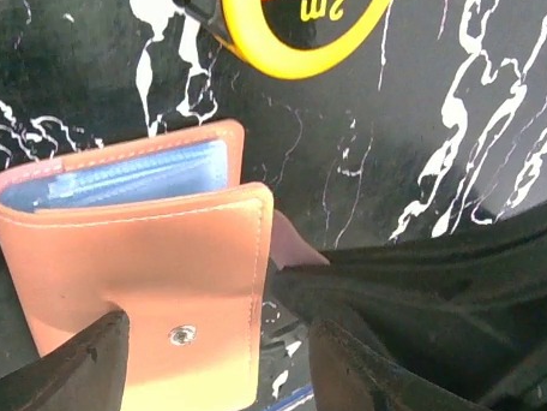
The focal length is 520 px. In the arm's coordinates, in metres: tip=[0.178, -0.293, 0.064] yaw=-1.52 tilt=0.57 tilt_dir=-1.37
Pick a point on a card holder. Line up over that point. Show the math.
Card holder: at (145, 249)
Going straight down, the gripper lands at: (204, 313)
Error right in the image ≈ -0.013 m
Error up in the image ≈ 0.027 m
Image right, in the arm's axes = (cos(yaw), sin(yaw)) = (cos(-1.52), sin(-1.52)) = (0.051, -0.999)
Image up, in the arm's axes = (-sin(yaw), cos(yaw)) = (0.999, 0.051)
Move = error right × image right + error up × image up = -0.013 × (0.051, -0.999) + 0.027 × (0.999, 0.051) = (0.026, 0.014) m
Goal = tip + move = (0.178, -0.293) + (0.026, 0.014) = (0.204, -0.279) m
Length of the move = √(0.026² + 0.014²) = 0.030 m
Already lined up (within 0.02 m)? 0.030 ≥ 0.02, so no
